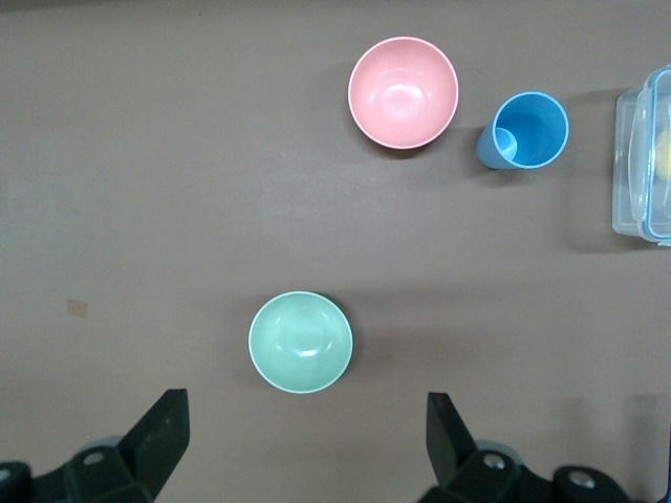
Depth of the green bowl seen at (300, 343) from the viewer? (Unit: mm) No need to be exact. Answer in a sentence. -> That's 575 mm.
please estimate depth for the surface at (320, 24)
(Unit: mm) No need to be exact. Answer in a sentence. -> I'd estimate 550 mm.
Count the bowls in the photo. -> There are two bowls.
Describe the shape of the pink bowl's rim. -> Round, like a circle
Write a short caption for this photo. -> A robot gripper hovers over a plain grey surface with some colourful dishes and a clear container.
